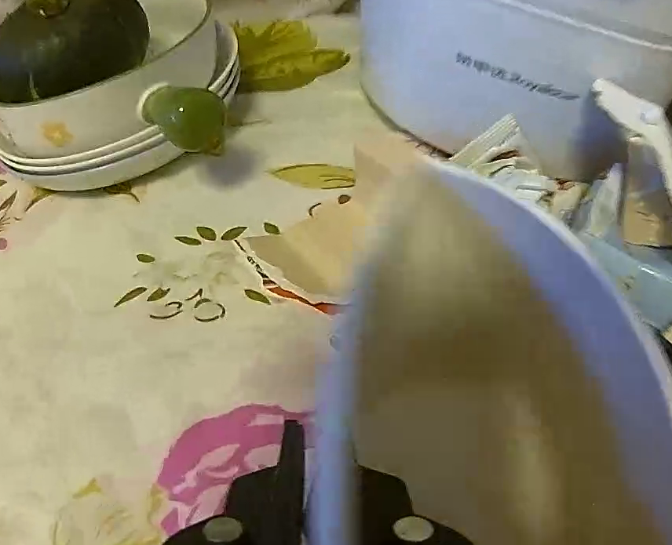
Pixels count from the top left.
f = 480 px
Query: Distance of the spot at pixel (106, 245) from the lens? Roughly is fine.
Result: Approximately 0.24 m.
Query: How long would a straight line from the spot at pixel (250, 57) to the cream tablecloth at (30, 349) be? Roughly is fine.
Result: Approximately 0.27 m.
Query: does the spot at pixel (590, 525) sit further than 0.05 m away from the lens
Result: Yes.
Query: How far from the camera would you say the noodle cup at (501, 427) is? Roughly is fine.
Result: Approximately 0.15 m.
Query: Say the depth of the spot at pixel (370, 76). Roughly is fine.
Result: Approximately 0.30 m.
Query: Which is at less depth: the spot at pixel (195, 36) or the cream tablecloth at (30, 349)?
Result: The cream tablecloth at (30, 349).
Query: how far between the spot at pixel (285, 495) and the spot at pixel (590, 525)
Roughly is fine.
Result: Approximately 0.10 m.
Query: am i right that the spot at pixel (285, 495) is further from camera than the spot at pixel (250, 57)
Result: No.
